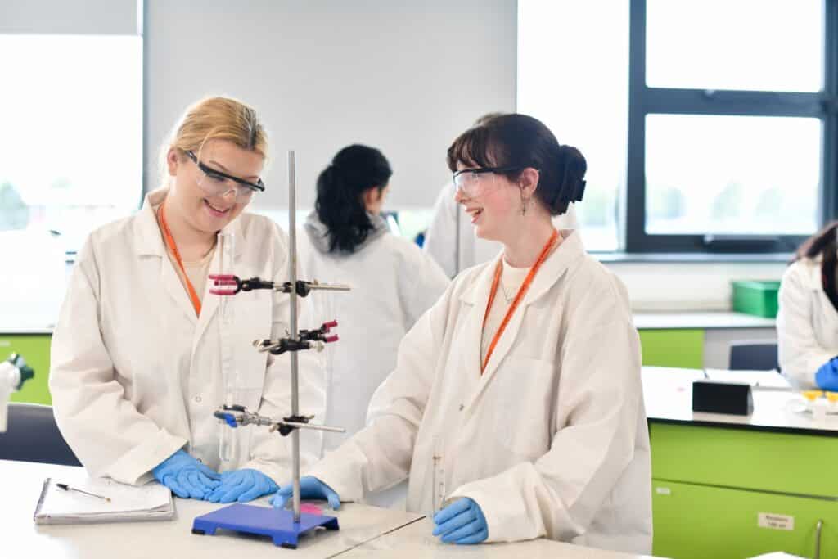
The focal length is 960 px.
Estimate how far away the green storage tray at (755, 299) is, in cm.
527.3
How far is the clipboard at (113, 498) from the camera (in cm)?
183.2
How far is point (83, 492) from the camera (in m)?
1.940
